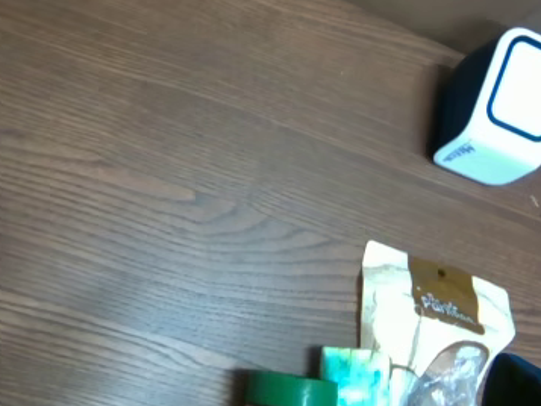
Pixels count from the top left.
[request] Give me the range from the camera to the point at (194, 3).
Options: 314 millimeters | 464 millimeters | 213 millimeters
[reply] 464 millimeters
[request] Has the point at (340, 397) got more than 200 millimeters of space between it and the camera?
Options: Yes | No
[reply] Yes
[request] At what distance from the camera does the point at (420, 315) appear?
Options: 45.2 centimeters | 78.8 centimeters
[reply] 45.2 centimeters
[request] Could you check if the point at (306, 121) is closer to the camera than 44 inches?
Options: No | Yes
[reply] Yes
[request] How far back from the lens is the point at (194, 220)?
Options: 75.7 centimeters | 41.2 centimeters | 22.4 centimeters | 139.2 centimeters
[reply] 41.2 centimeters
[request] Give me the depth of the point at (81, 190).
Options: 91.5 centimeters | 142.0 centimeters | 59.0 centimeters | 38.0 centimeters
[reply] 38.0 centimeters
